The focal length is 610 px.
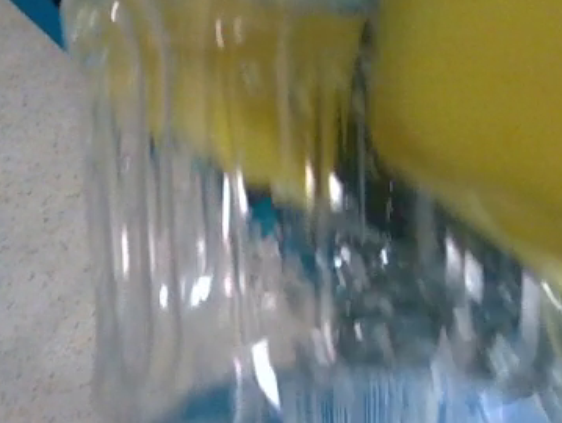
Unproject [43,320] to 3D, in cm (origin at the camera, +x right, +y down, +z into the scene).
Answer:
(-16.0, 7.3, 39.7)

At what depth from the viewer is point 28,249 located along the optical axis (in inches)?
16.75

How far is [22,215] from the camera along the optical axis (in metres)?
0.442

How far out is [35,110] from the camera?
0.523 m

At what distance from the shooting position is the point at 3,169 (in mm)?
456

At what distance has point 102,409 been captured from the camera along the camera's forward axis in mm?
383

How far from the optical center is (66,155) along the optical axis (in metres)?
0.514

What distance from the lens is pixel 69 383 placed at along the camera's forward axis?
0.380 m

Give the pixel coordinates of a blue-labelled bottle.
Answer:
(216, 290)

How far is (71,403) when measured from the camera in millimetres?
372

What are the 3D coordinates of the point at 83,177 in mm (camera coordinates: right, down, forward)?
(-167, -28, 510)
